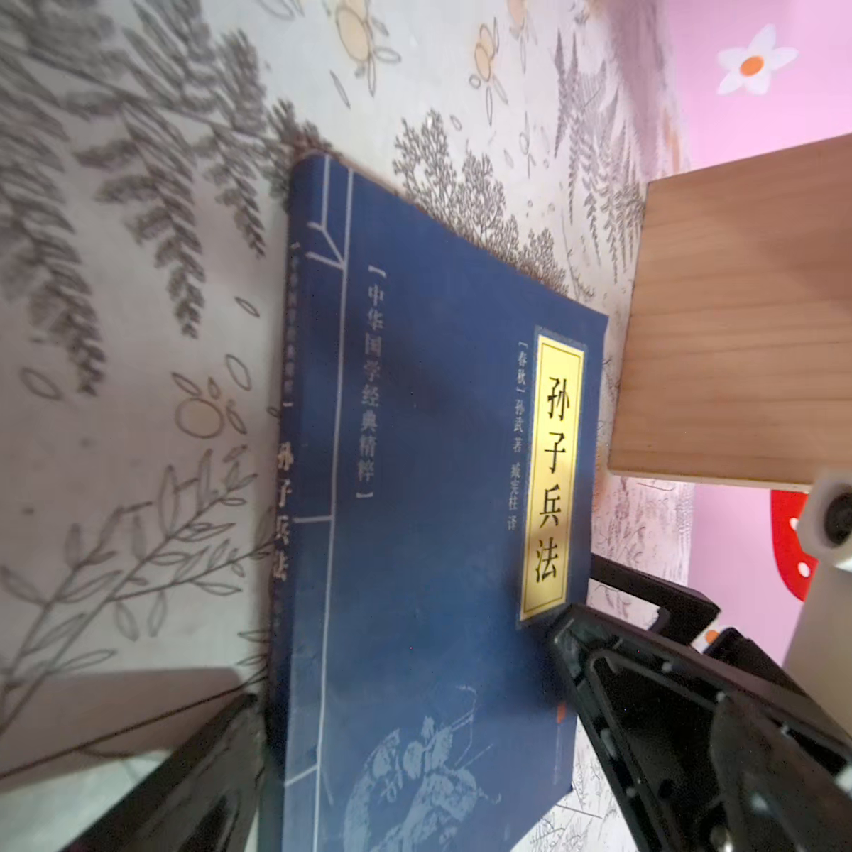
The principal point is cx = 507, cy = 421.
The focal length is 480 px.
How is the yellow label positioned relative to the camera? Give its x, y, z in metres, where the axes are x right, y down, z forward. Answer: (0.025, -0.028, 0.174)
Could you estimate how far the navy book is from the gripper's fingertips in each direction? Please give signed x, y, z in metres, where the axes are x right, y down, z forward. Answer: (-0.012, -0.072, 0.032)
